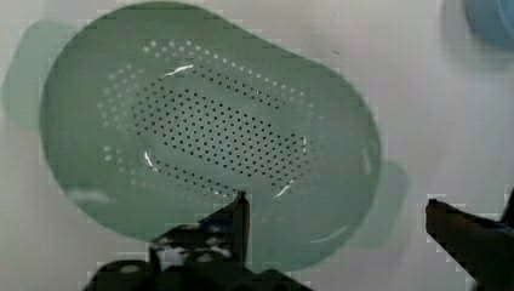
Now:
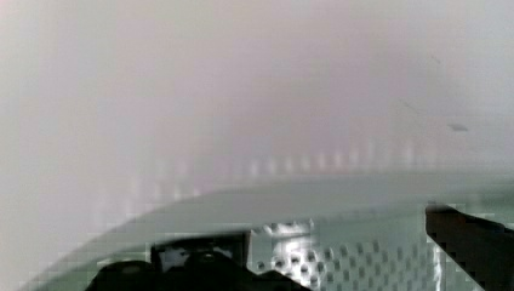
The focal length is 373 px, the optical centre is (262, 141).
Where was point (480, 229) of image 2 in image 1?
on the gripper
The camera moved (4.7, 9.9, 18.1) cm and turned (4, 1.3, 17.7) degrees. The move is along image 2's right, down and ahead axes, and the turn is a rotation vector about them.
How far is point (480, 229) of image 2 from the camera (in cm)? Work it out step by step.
Match in image 1: it moves with the camera, so can't triangulate
Depth ≈ 13.0 cm
